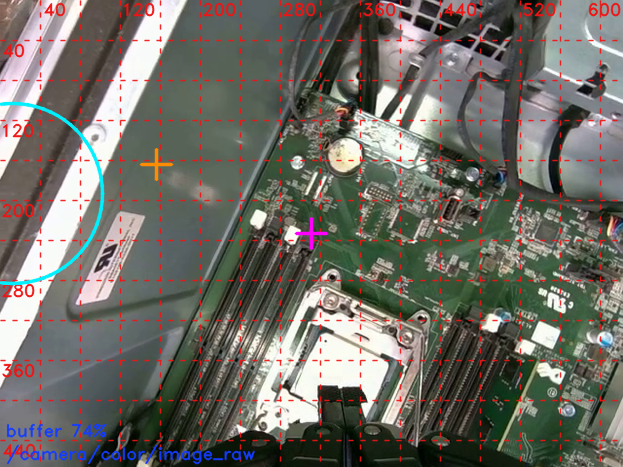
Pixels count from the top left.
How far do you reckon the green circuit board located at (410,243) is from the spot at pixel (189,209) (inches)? 4.9
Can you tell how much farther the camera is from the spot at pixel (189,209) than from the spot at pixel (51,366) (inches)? 1.8
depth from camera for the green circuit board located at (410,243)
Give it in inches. 8.7
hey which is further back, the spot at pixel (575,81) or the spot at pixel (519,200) spot at pixel (519,200)
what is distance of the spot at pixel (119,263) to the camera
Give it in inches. 4.8
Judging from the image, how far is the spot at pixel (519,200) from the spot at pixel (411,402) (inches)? 5.1
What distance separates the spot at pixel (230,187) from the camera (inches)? 7.6
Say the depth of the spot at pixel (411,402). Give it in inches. 8.4
